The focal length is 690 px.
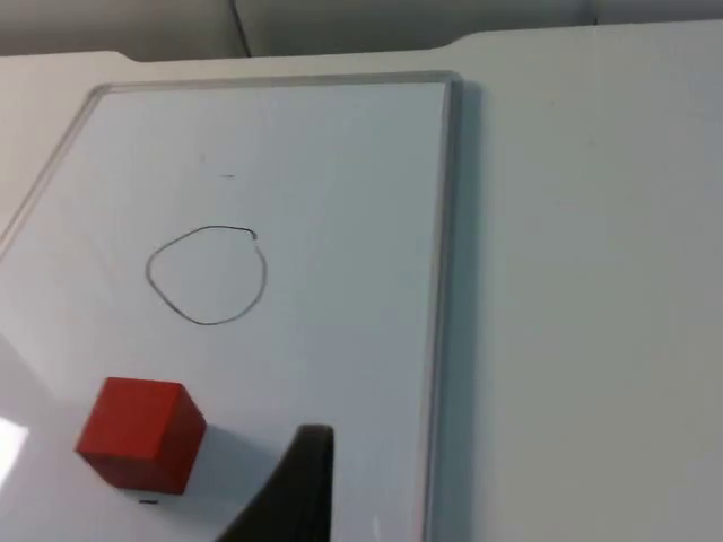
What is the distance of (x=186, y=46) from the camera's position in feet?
2.749

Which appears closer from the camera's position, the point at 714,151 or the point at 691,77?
the point at 714,151

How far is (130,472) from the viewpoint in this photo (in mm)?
397

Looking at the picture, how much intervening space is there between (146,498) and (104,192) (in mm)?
311

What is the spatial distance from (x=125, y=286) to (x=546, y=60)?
1.458ft

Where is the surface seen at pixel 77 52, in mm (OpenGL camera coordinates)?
(-331, 279, -814)

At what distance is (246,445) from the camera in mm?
435

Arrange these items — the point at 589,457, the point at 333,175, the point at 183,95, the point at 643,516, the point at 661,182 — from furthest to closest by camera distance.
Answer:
the point at 183,95 → the point at 333,175 → the point at 661,182 → the point at 589,457 → the point at 643,516

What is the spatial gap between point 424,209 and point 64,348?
291 millimetres

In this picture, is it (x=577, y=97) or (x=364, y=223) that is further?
(x=577, y=97)

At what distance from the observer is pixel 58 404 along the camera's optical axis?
0.475 meters

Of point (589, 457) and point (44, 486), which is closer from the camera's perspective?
point (589, 457)

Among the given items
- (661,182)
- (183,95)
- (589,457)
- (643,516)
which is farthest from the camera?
(183,95)

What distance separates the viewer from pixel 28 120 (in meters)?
0.732

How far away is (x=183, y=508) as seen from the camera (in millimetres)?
413

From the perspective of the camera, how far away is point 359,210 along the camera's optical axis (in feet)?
1.834

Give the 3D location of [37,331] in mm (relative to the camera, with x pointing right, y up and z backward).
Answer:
(-243, -31, -523)

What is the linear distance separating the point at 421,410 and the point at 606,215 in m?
0.220

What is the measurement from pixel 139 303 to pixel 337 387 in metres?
0.177

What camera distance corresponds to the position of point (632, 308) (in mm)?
468

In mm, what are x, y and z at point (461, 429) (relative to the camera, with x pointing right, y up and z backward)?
(63, -86, -427)

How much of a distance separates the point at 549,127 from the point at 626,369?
25.6cm

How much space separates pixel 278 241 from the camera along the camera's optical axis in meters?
0.547
